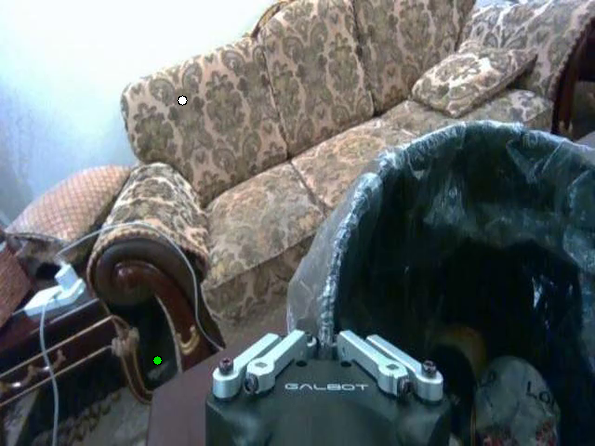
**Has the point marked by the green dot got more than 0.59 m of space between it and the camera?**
yes

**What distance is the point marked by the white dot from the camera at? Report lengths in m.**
1.50 m

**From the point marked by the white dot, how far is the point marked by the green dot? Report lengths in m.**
0.93 m

